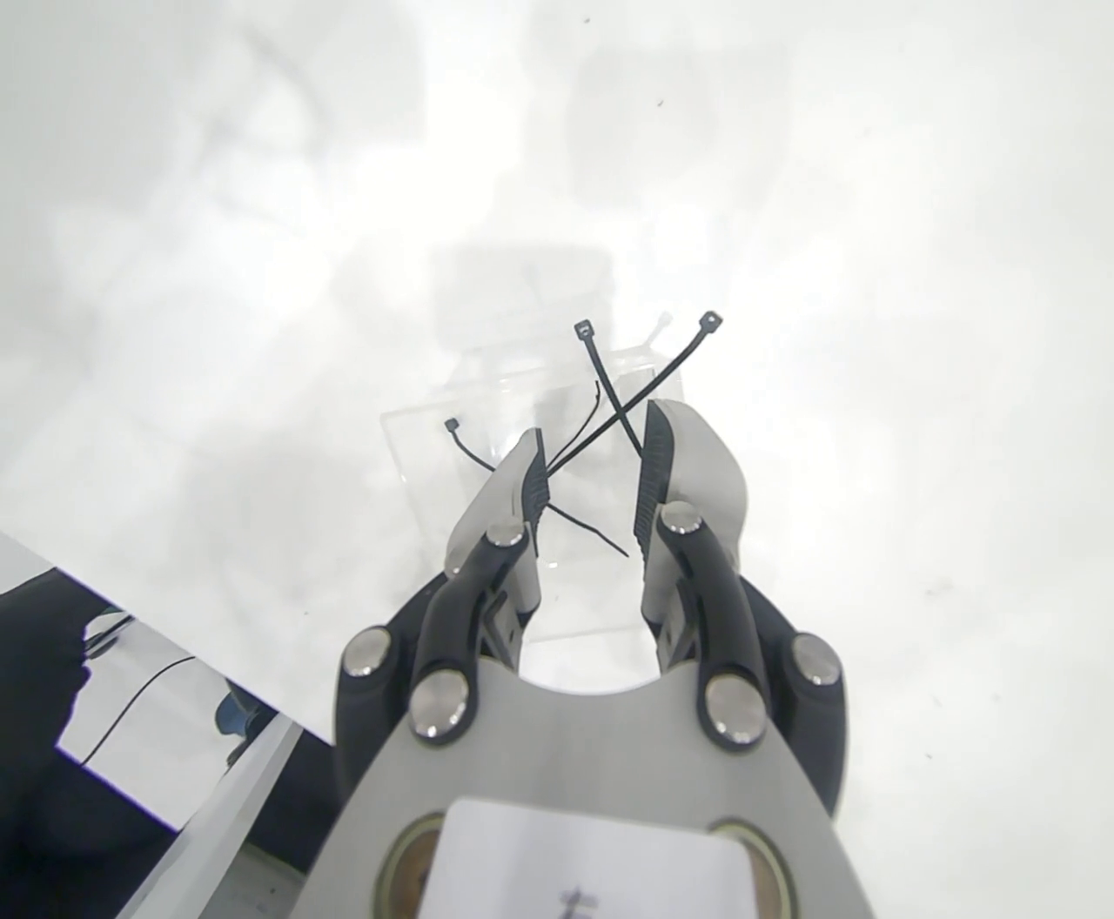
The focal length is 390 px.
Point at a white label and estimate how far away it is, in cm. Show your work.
Location: (505, 860)
Edges: (434, 858), (748, 858)
Apparent size = 748 - 434 = 314 px
Actual size ≈ 3.5 cm
Depth = focal length * actual size / apparent size = 390 * 3.5 / 314 = 4.3 cm
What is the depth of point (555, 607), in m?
0.18
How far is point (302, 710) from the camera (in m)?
0.21
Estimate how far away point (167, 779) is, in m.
1.17
